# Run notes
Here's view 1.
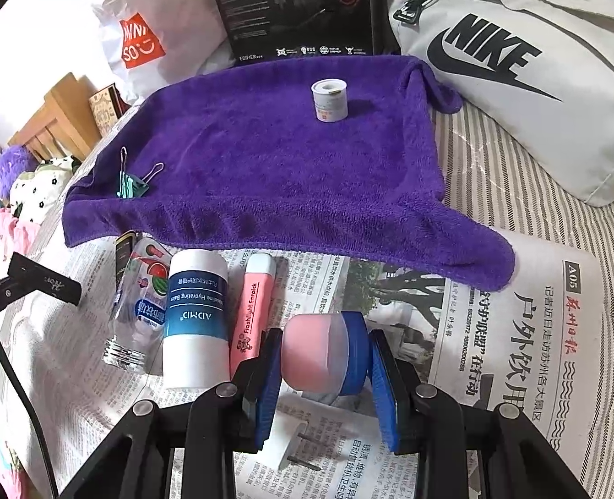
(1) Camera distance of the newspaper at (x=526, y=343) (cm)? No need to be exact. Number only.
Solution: 11
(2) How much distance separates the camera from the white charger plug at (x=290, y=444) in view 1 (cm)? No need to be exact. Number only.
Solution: 10
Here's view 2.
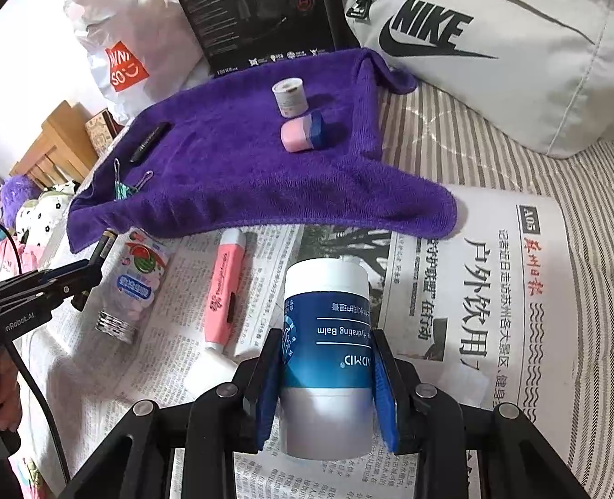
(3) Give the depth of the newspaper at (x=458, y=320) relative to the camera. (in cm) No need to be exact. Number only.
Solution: 12
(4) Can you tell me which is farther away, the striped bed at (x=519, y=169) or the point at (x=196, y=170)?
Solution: point at (x=196, y=170)
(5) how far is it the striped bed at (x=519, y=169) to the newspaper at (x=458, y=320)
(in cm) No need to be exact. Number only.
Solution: 14
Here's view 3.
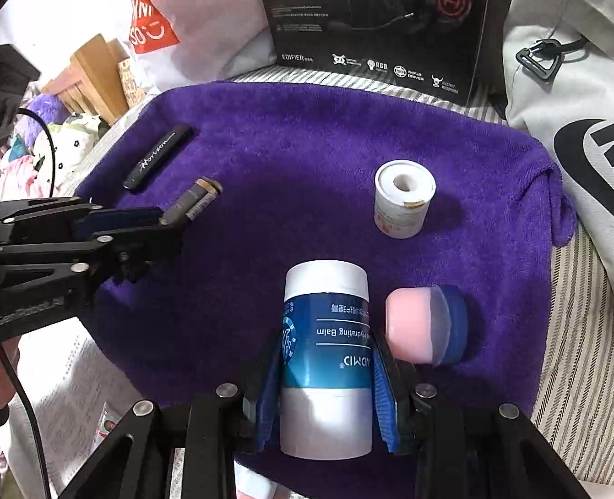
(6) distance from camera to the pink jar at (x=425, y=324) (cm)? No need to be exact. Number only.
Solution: 10
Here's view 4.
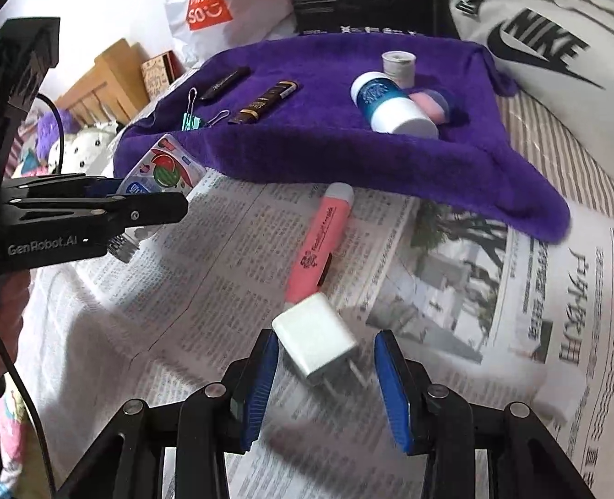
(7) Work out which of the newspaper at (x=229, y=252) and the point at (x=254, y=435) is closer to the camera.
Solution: point at (x=254, y=435)
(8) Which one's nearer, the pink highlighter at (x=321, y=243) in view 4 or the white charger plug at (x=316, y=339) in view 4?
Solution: white charger plug
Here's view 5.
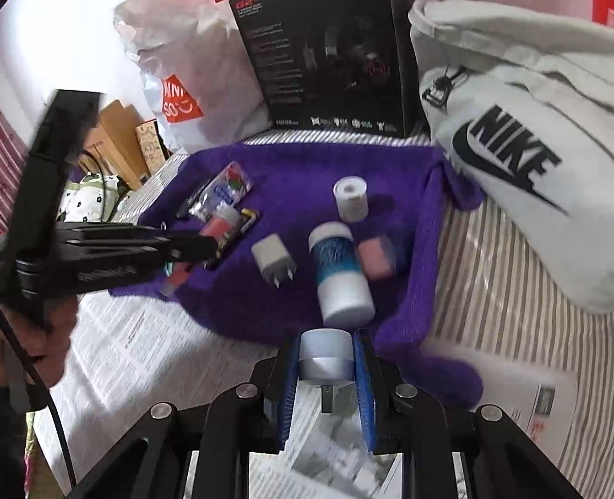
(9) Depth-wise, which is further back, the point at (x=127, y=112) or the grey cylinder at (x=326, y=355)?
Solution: point at (x=127, y=112)
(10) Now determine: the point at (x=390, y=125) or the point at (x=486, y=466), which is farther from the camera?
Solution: point at (x=390, y=125)
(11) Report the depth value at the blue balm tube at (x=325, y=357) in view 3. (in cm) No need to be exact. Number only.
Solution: 9
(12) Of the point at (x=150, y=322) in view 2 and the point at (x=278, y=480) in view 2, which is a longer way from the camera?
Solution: point at (x=150, y=322) in view 2
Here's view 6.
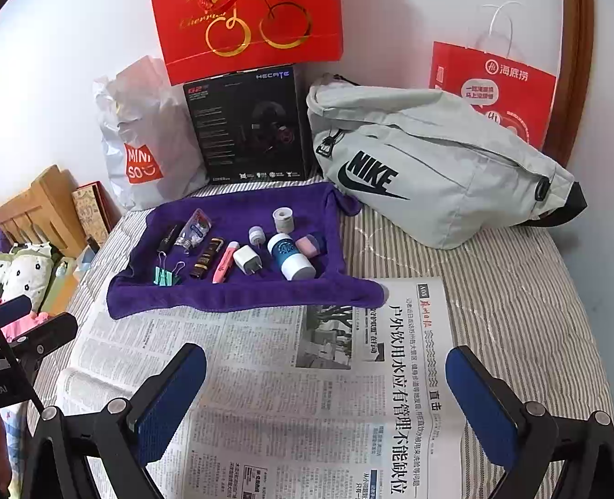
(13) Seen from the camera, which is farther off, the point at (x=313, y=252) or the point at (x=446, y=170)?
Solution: point at (x=313, y=252)
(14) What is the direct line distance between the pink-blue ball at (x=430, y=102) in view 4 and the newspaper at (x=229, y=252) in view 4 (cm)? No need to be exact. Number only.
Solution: 17
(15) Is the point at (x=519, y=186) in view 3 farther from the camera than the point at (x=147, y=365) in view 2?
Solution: No
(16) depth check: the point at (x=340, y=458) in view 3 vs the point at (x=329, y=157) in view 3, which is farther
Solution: point at (x=329, y=157) in view 3
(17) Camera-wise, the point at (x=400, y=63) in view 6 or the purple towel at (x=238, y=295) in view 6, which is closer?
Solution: purple towel at (x=238, y=295) in view 6
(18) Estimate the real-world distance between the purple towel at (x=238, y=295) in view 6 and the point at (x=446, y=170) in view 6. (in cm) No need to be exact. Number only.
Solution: 30
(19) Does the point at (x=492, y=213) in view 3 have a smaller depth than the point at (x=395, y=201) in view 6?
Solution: Yes
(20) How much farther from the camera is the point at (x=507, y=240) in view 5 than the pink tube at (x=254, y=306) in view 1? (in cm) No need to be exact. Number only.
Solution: 6
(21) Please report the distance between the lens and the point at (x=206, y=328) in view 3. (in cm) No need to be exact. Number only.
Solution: 14
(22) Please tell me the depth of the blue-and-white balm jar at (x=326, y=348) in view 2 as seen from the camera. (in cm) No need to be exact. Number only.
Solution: 9
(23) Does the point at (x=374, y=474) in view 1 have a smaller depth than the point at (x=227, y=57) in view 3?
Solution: Yes
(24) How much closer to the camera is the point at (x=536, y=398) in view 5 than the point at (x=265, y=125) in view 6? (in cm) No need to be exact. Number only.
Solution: 35
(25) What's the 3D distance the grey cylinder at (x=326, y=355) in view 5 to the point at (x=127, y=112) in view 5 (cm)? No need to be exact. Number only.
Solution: 99
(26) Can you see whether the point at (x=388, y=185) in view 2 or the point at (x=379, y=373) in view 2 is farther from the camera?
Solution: point at (x=388, y=185) in view 2
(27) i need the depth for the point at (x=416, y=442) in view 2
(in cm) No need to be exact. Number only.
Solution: 6
